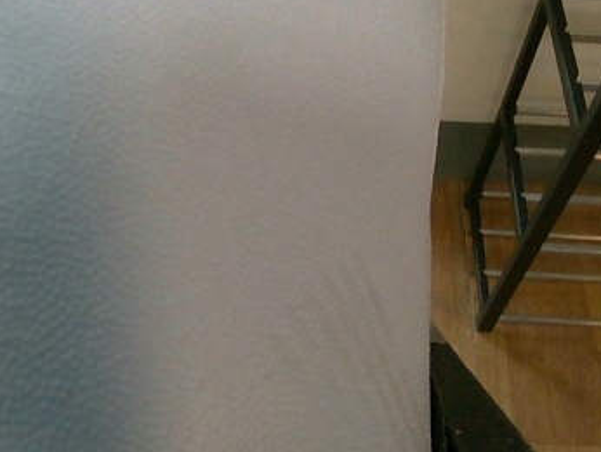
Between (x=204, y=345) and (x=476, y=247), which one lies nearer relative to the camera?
(x=204, y=345)

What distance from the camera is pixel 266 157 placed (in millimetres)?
63

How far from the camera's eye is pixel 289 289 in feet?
0.209

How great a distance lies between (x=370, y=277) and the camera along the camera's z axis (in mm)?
69

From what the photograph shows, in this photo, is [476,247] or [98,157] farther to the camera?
[476,247]

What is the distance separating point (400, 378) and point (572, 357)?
67.8 centimetres

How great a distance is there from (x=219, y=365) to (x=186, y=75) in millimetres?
25

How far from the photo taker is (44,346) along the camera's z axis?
58 mm

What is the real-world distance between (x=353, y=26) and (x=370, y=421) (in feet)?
0.128

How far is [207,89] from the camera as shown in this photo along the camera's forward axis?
61mm

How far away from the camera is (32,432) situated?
0.058 metres

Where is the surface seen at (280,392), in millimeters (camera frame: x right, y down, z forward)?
(-2, 15, 63)

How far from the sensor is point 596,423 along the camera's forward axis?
65.5 cm

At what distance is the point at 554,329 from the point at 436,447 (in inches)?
26.88

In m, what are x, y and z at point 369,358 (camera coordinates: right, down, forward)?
(0.007, 0.013, 0.069)

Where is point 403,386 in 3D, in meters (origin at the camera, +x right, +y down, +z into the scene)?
(0.011, 0.017, 0.072)

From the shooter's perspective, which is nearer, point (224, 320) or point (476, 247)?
point (224, 320)

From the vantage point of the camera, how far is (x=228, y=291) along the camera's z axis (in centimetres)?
6.1

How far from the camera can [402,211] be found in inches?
2.84
